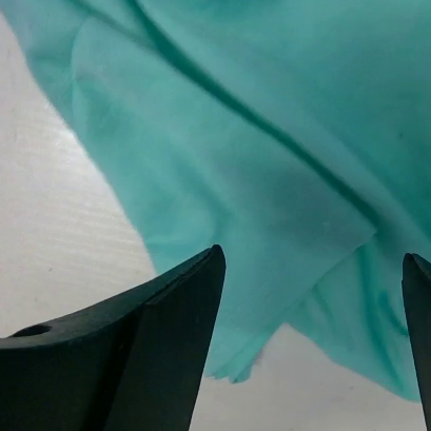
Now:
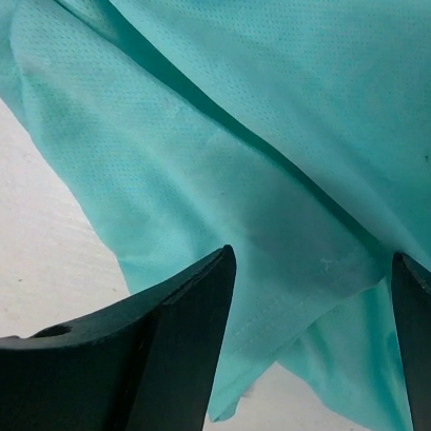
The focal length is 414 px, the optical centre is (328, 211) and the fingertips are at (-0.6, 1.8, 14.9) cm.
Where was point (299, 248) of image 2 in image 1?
[304, 215]
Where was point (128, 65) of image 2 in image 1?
[167, 68]
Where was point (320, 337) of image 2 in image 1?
[321, 297]
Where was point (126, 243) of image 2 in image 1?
[153, 225]
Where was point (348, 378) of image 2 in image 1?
[349, 329]
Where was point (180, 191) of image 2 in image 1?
[202, 174]
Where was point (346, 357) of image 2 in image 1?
[347, 310]
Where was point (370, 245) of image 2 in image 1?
[363, 208]
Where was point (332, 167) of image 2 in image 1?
[328, 145]
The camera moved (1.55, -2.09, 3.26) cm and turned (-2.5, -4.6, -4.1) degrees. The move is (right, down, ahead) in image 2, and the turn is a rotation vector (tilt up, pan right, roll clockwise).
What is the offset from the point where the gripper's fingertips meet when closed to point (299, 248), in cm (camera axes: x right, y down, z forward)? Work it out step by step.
Same point in image 1: (304, 215)
Lens distortion: small
Without the rotation = (304, 215) rotated by (2.5, 4.6, 4.1) degrees = (338, 196)
Disparity in y = 196 − 248 = -52 px
Pixels from centre = 196 − 211 = -15 px
Depth = (focal length × move down − pixels from centre × move ahead) ÷ disparity = (414 × (-2.09) − (-15) × 3.26) ÷ (-52) = (-865.26 − (-48.9)) ÷ (-52) = -816.36 ÷ (-52) = 15.7 cm
Right of the camera = (x − centre x) × depth ÷ focal length = (299 − 328) × 15.7 ÷ 414 = -1.1 cm
Down from the camera = (y − centre y) × depth ÷ focal length = (248 − 211) × 15.7 ÷ 414 = 1.4 cm
Offset = (right, down, depth) − fingertips = (-1.1, 1.4, 15.7) − (-0.6, 1.8, 14.9) = (-0.5, -0.4, 0.8) cm
Between the fingers? maybe
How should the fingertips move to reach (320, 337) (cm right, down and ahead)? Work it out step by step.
Same point in image 1: (321, 297)
Lens distortion: small
Without the rotation = (321, 297) rotated by (2.5, 4.6, 4.1) degrees = (349, 279)
Disparity in y = 279 − 337 = -58 px
Pixels from centre = 279 − 211 = 68 px
Depth = (focal length × move down − pixels from centre × move ahead) ÷ disparity = (414 × (-2.09) − 68 × 3.26) ÷ (-58) = (-865.26 − 221.68) ÷ (-58) = -1086.94 ÷ (-58) = 18.7 cm
Right of the camera = (x − centre x) × depth ÷ focal length = (320 − 328) × 18.7 ÷ 414 = -0.4 cm
Down from the camera = (y − centre y) × depth ÷ focal length = (337 − 211) × 18.7 ÷ 414 = 5.7 cm
Offset = (right, down, depth) − fingertips = (-0.4, 5.7, 18.7) − (-0.6, 1.8, 14.9) = (0.2, 3.9, 3.8) cm
Between the fingers? no
